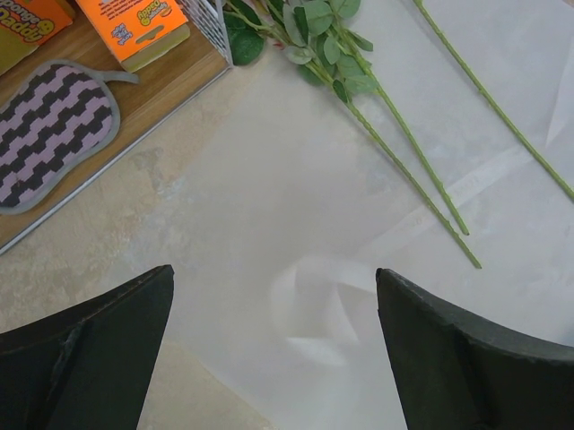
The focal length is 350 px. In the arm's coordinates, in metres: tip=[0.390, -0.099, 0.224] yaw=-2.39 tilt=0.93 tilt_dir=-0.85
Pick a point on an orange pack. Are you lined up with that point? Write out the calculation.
Orange pack: at (128, 24)
Going straight down, the gripper lands at: (272, 260)
Error right in the picture: about -0.126 m
Error up in the picture: about 0.202 m
Picture right, in the arm's axes = (cos(yaw), sin(yaw)) = (cos(-2.39), sin(-2.39)) = (-0.731, -0.683)
Picture up, in the arm's axes = (-sin(yaw), cos(yaw)) = (0.683, -0.731)
Move = error right * picture right + error up * picture up = -0.126 * (-0.731, -0.683) + 0.202 * (0.683, -0.731) = (0.230, -0.062) m
Goal = tip + move = (0.390, -0.099) + (0.230, -0.062) = (0.620, -0.161) m
Length of the move = sqrt(0.230^2 + (-0.062)^2) = 0.238 m
Lined up (within 0.02 m)? 0.238 >= 0.02, so no
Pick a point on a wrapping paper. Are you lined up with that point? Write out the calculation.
Wrapping paper: at (275, 228)
Going straight down, the gripper lands at: (272, 260)
Error right in the picture: about 0.003 m
Error up in the picture: about 0.031 m
Picture right, in the arm's axes = (cos(yaw), sin(yaw)) = (cos(-2.39), sin(-2.39)) = (-0.731, -0.683)
Picture up, in the arm's axes = (-sin(yaw), cos(yaw)) = (0.683, -0.731)
Move = error right * picture right + error up * picture up = 0.003 * (-0.731, -0.683) + 0.031 * (0.683, -0.731) = (0.019, -0.025) m
Goal = tip + move = (0.390, -0.099) + (0.019, -0.025) = (0.409, -0.124) m
Length of the move = sqrt(0.019^2 + (-0.025)^2) = 0.031 m
Lined up (within 0.02 m)? 0.031 >= 0.02, so no
